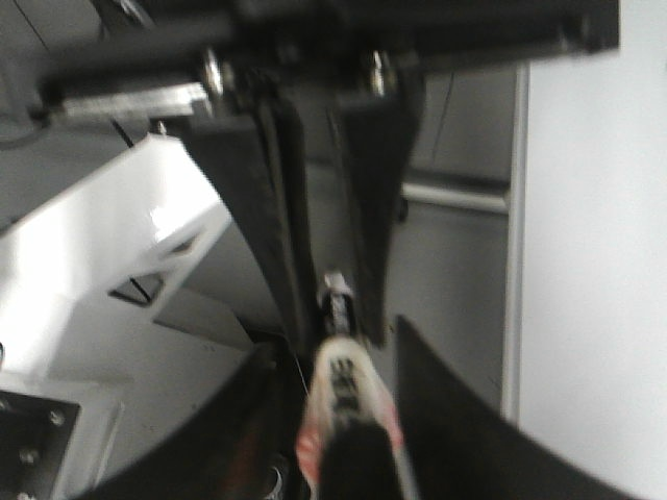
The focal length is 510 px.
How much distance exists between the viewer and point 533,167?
0.524m

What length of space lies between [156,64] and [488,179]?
1195 millimetres

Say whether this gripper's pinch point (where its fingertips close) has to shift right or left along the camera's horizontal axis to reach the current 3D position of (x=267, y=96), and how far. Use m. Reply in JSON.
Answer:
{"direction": "left", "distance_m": 0.020}

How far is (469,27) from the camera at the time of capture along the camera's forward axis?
0.431 ft

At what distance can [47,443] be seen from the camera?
1.131 feet

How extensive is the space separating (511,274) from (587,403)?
143mm

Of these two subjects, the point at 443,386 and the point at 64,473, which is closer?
the point at 443,386

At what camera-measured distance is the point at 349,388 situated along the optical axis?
121mm

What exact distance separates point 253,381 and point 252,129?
0.209 ft

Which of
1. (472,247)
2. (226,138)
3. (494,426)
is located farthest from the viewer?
(472,247)

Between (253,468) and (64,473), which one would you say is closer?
(253,468)

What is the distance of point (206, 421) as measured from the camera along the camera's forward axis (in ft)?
0.262

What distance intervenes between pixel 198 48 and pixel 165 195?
358 mm

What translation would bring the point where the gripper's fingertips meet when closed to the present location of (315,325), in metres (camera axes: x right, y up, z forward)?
(-0.007, 0.006, 0.038)

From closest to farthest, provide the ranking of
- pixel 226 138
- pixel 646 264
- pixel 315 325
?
pixel 226 138 → pixel 315 325 → pixel 646 264

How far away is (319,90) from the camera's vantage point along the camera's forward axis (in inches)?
5.68

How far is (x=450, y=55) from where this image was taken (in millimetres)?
139

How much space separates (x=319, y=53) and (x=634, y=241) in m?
0.349

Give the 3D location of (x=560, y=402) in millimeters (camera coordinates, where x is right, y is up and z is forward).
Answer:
(176, -126, 397)

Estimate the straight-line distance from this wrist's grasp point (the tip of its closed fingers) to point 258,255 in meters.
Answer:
0.045

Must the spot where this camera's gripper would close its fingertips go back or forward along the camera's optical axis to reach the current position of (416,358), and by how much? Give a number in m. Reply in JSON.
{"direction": "back", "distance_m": 0.017}

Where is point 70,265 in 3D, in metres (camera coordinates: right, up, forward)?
(-0.250, -0.026, 0.498)

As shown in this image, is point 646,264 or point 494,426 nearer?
point 494,426

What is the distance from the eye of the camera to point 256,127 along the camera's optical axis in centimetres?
12.8

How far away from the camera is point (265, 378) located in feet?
0.306

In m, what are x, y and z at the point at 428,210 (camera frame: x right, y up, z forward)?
(0.264, 0.073, 1.372)

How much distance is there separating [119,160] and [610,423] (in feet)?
1.487
